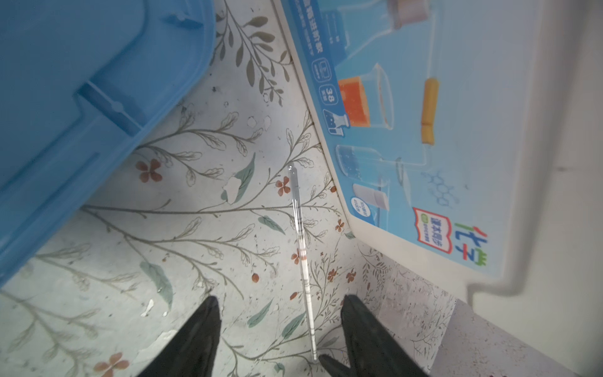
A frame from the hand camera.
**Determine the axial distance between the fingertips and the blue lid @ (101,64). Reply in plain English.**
The blue lid @ (101,64): 1.6 inches.

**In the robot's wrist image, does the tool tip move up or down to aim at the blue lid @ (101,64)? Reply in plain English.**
The gripper should go up.

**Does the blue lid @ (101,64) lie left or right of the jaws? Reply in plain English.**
Left for the blue lid @ (101,64).

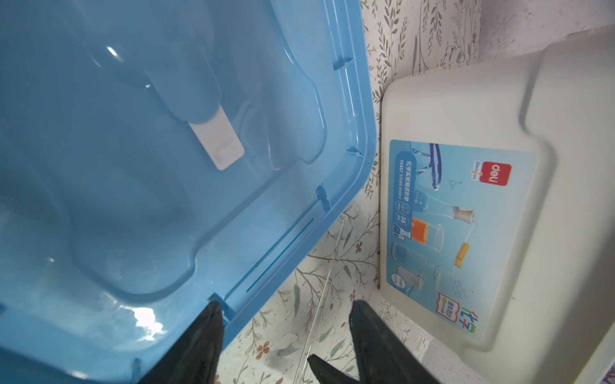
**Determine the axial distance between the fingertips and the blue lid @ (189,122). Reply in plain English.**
The blue lid @ (189,122): 1.8 inches.

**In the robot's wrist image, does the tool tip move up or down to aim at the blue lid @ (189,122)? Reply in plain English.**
The gripper should go up.

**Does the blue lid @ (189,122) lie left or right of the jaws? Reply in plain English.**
Left for the blue lid @ (189,122).

